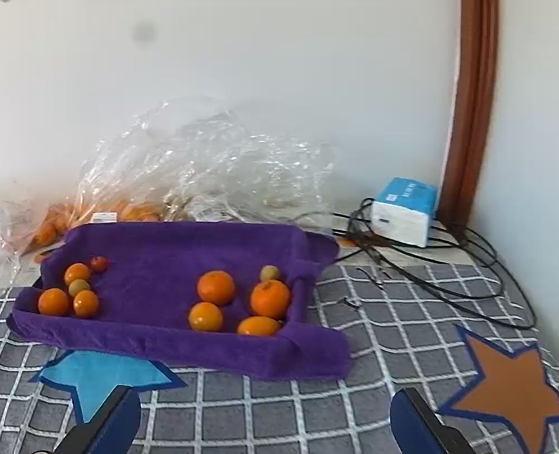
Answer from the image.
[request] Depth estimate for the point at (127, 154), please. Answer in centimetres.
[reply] 52.1 centimetres
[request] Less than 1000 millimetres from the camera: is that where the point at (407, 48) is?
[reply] Yes
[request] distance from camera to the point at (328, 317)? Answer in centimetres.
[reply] 35.5 centimetres
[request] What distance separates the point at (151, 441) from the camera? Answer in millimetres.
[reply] 224 millimetres
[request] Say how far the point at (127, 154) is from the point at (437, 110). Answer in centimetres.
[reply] 55.8 centimetres
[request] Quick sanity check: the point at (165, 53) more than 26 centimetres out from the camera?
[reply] Yes
